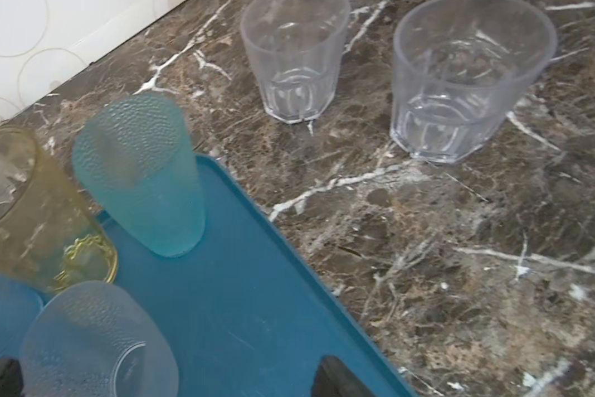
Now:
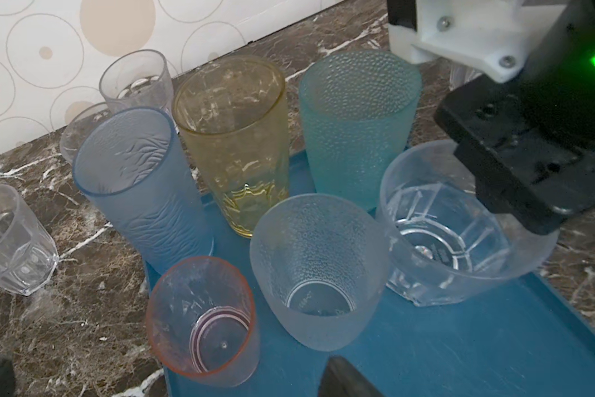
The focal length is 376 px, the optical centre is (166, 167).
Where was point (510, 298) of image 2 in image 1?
[313, 324]
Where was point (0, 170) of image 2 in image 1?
out of view
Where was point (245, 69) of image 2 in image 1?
[12, 140]
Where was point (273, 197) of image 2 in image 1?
[80, 267]
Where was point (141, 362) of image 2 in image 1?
out of view
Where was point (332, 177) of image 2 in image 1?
[137, 232]
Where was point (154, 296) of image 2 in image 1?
out of view
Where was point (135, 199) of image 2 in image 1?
out of view
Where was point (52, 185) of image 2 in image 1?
out of view
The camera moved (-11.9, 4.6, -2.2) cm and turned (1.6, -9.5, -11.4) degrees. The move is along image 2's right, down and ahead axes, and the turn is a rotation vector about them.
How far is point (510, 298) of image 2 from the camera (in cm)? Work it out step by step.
Same point in image 1: (313, 324)
Lens distortion: small, but non-square pixels can throw off triangulation
Depth by eye: about 26.0 cm
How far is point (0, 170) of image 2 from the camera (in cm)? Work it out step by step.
Same point in image 1: out of view, so can't triangulate
Depth by eye: about 55.9 cm
